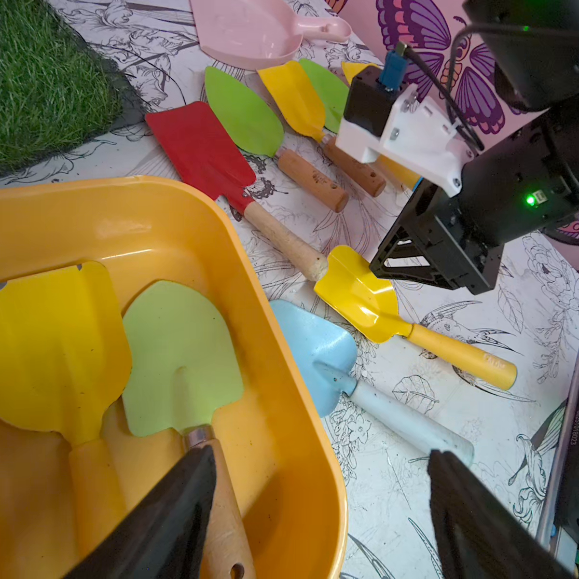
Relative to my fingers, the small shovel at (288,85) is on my left.
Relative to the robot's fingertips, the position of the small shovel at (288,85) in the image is higher.
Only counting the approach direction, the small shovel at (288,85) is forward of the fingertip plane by 35.9 cm.
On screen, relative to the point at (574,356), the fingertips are lower.
